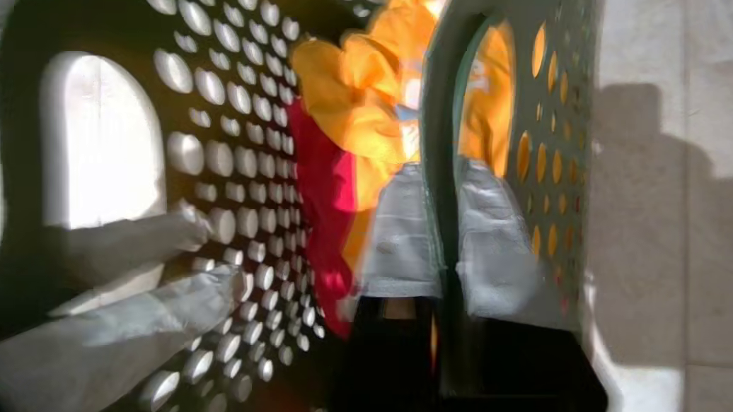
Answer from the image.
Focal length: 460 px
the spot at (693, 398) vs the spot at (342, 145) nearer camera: the spot at (342, 145)
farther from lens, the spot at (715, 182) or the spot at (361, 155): the spot at (715, 182)
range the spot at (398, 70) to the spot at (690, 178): 27.4 cm
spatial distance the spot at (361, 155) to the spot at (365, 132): 1.5 cm
